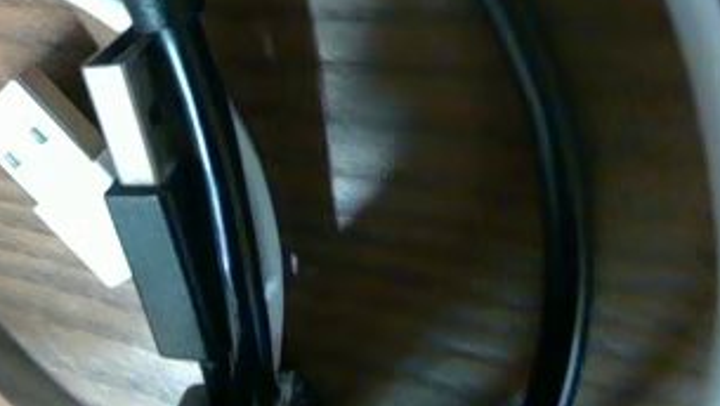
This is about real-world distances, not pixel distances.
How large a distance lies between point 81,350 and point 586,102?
0.072 meters

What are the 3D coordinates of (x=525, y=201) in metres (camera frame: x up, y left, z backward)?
(0.000, -0.016, -0.078)

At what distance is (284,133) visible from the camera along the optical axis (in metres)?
0.081

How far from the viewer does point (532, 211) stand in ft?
0.256

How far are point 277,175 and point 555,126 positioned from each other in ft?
0.095

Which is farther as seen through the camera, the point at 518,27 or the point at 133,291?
the point at 133,291

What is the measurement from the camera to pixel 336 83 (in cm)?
7.8

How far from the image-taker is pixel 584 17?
0.230 feet

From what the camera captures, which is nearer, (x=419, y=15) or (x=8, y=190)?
(x=419, y=15)

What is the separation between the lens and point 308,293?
8.9cm

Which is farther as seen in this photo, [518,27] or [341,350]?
[341,350]

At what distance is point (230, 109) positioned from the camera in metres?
0.072

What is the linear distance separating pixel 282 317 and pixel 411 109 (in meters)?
0.028

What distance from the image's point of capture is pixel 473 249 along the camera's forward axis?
8.1cm

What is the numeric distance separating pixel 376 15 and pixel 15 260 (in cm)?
6.0

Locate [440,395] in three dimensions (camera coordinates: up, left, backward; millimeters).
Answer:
(-22, -9, -89)

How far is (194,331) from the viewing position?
3.00 inches

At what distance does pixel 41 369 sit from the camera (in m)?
0.106

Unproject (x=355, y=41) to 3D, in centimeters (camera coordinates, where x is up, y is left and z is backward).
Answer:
(1.6, 0.1, -7.5)

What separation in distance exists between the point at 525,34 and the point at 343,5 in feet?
0.056
